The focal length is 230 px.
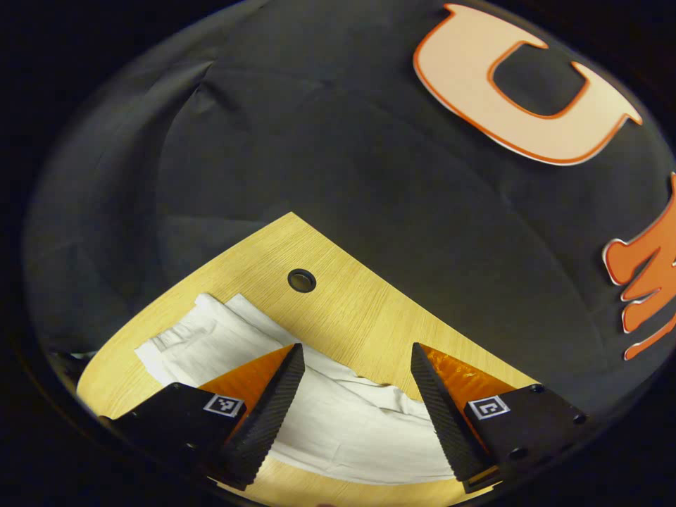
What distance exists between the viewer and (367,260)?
0.505m

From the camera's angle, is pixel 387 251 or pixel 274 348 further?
pixel 387 251

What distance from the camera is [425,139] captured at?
249 millimetres

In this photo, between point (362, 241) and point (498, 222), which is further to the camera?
point (362, 241)

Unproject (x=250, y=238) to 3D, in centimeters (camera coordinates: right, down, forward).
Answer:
(-18.6, -3.7, 45.1)

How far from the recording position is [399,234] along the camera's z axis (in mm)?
396

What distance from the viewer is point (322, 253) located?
51.0cm

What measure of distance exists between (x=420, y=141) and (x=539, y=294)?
360 mm

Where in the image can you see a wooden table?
(359, 310)

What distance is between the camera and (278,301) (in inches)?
14.92

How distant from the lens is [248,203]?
491mm

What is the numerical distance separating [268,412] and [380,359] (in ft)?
1.156

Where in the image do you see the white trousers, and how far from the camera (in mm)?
(344, 422), 253 mm

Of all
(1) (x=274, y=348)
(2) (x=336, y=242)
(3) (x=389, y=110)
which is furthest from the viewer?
(2) (x=336, y=242)

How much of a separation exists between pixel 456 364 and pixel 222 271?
385 mm

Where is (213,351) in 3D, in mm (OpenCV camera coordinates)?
(-183, 156, 258)

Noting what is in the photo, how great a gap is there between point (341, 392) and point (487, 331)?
0.384 m

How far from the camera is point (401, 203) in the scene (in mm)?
347

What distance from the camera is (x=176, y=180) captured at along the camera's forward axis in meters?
0.361
